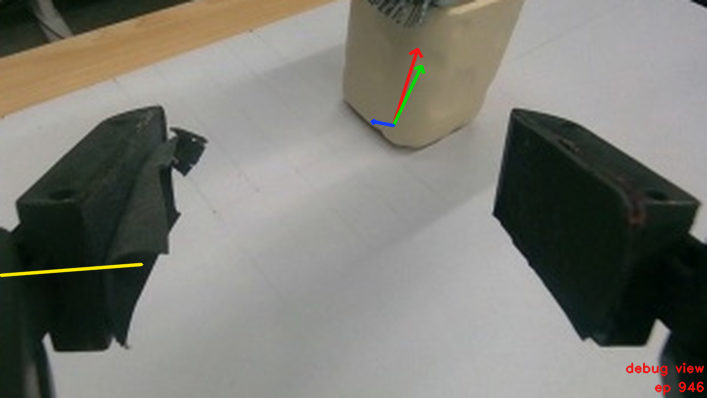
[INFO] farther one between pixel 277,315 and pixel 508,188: pixel 277,315
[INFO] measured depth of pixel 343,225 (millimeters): 298
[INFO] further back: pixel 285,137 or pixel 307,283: pixel 285,137
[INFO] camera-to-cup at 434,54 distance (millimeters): 275
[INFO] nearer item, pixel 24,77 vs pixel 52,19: pixel 24,77
